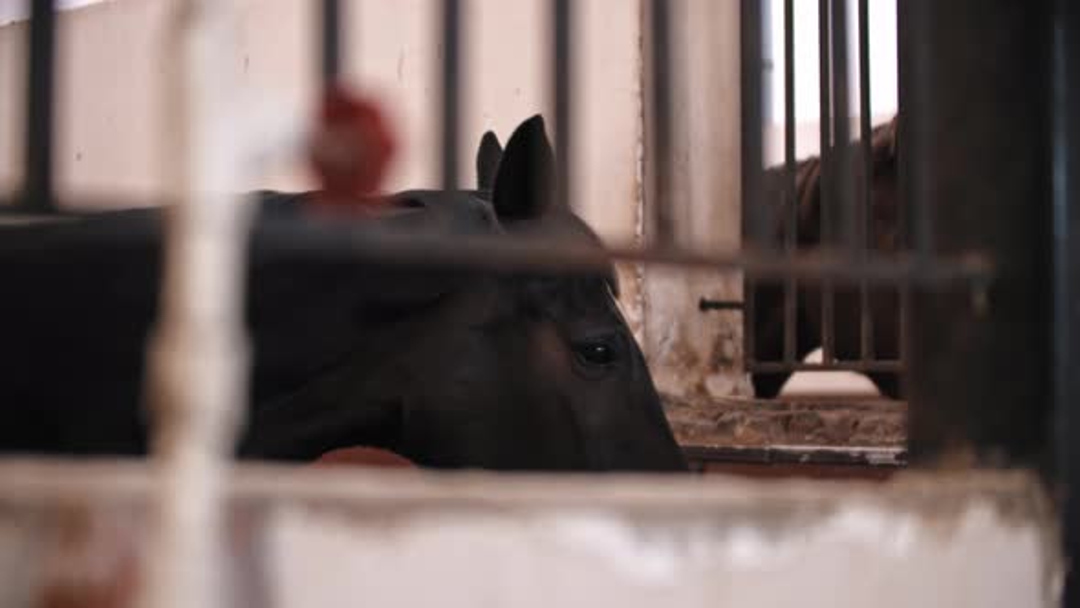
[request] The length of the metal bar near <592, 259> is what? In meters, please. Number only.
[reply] 0.850
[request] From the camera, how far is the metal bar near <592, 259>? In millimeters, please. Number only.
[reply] 1753
